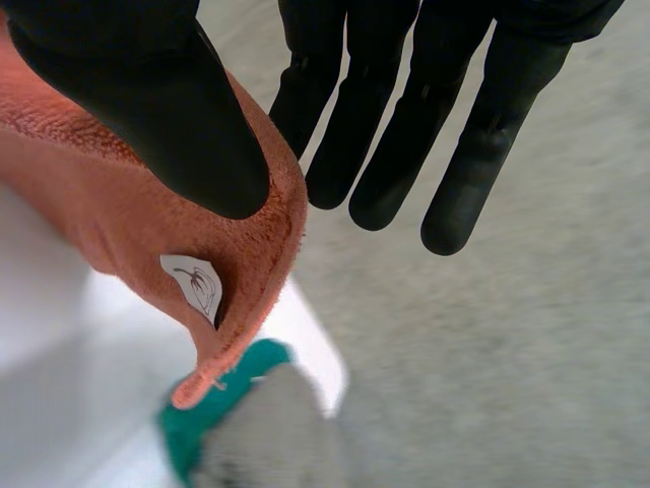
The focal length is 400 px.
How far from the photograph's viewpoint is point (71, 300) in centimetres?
37.4

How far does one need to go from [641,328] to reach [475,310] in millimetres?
234

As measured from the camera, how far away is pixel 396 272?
70.3cm

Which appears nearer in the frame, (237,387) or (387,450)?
(237,387)

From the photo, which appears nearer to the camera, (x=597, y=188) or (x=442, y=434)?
(x=597, y=188)

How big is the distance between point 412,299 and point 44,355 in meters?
0.541

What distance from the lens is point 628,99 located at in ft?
1.833

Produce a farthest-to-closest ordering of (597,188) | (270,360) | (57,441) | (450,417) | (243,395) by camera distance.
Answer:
(450,417), (597,188), (270,360), (243,395), (57,441)

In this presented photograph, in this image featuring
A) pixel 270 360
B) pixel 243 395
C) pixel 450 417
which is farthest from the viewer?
pixel 450 417

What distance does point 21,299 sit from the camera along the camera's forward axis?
1.109ft

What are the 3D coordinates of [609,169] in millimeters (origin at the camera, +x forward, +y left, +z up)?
(581, -423, 105)

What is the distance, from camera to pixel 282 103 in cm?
13.3

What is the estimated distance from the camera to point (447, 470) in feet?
2.483

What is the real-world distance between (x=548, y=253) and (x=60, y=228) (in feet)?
2.133

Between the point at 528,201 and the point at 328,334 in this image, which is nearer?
the point at 528,201

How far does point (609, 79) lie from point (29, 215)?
28.76 inches

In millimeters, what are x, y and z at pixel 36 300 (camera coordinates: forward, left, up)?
(347, 250, -52)

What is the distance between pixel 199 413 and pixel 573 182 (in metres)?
0.596

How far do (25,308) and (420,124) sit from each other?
0.365m

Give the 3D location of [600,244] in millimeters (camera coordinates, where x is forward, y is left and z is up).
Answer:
(596, -420, -6)

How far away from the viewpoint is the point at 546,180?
1.988 ft

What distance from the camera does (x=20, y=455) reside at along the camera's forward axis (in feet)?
0.943

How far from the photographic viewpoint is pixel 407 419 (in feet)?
2.492
